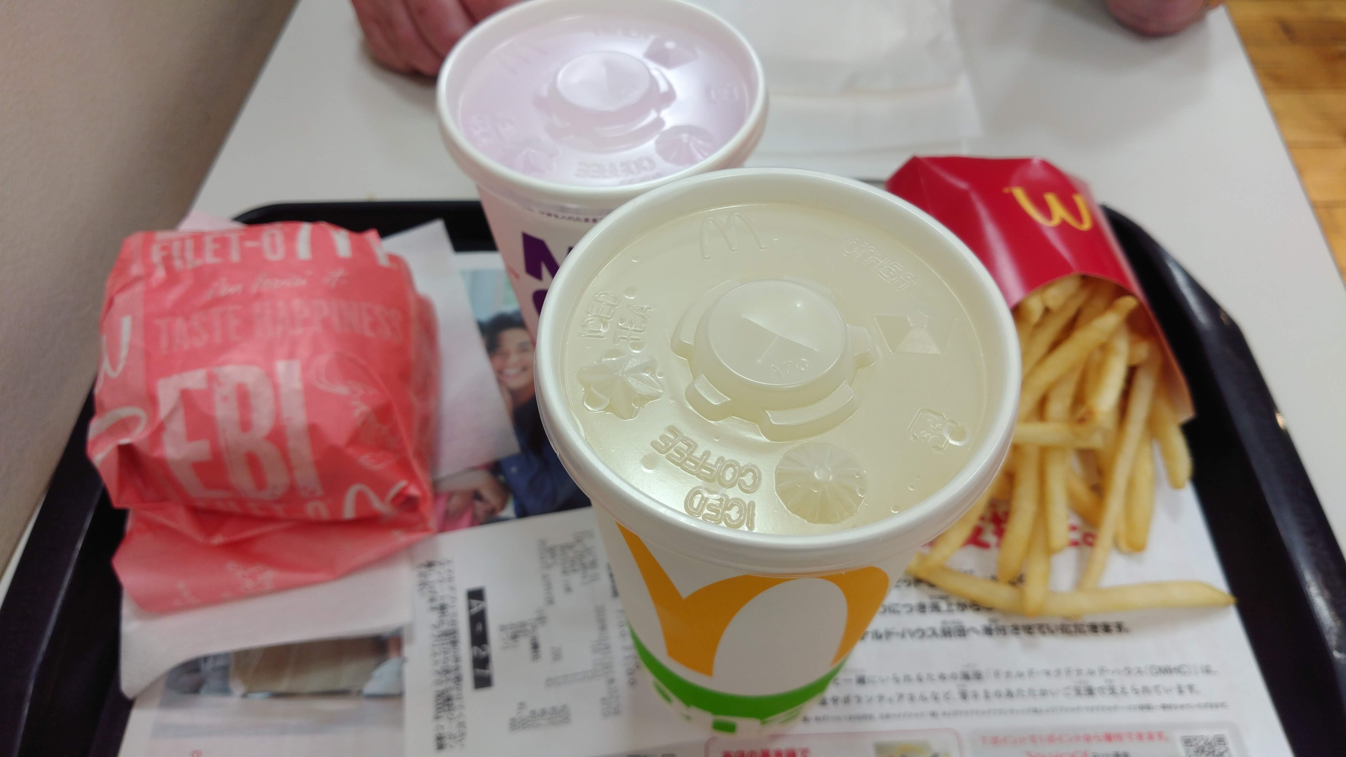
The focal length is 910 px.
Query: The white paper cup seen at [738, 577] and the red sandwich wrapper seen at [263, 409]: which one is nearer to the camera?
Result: The white paper cup
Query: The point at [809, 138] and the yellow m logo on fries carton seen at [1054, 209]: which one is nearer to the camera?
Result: The yellow m logo on fries carton seen at [1054, 209]
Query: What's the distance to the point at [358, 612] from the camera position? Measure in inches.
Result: 10.3 in
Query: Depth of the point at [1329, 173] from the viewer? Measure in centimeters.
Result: 38.9 cm
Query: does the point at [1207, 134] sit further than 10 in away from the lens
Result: Yes
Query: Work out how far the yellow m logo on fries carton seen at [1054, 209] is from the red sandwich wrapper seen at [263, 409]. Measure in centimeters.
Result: 24.4 cm
